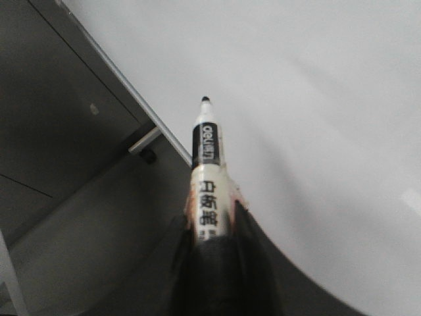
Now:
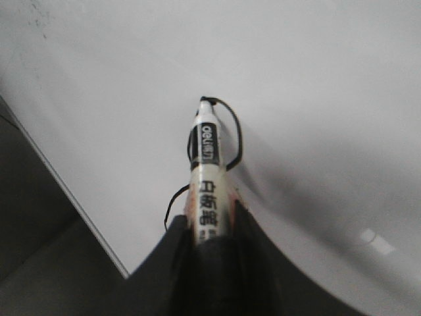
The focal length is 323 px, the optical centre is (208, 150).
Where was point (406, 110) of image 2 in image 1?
out of view
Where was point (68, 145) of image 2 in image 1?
[148, 43]
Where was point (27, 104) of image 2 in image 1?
[108, 11]
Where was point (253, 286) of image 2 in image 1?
on the gripper
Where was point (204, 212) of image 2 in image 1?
moved
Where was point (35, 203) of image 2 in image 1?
[90, 134]
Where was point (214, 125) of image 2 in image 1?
moved
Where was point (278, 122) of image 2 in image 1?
out of view
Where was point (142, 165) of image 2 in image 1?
[229, 37]
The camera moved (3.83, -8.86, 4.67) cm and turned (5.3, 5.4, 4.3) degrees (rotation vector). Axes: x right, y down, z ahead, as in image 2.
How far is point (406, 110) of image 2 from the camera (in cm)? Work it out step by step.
In image 1: out of view, so can't triangulate
Depth by eye ≈ 11.1 cm
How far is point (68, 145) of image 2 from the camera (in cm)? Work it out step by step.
In image 1: (148, 43)
Lens distortion: small
Corrected for the turn = (148, 43) rotated by (-5.3, -5.4, -4.3) degrees = (111, 79)
Disparity in y = 79 - 145 = -66 px
Pixels from centre = 79 - 150 = -71 px
Depth = (focal length · move down - pixels from centre · move ahead) / disparity = (323 · (-8.86) - (-71) · 4.67) / (-66) = (-2861.78 - (-331.57)) / (-66) = -2530.21 / (-66) = 38.3 cm
